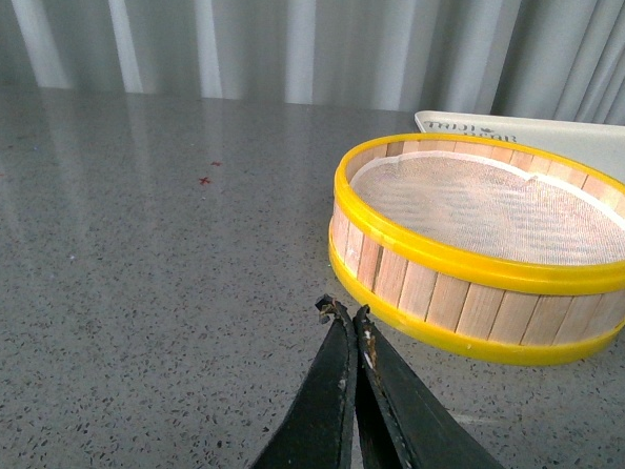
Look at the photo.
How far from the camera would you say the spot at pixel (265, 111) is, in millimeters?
687

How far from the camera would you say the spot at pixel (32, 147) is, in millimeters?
487

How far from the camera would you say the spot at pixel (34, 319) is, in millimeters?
246

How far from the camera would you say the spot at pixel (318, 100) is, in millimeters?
719

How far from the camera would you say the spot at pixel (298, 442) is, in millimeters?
61

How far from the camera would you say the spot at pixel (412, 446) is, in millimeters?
61

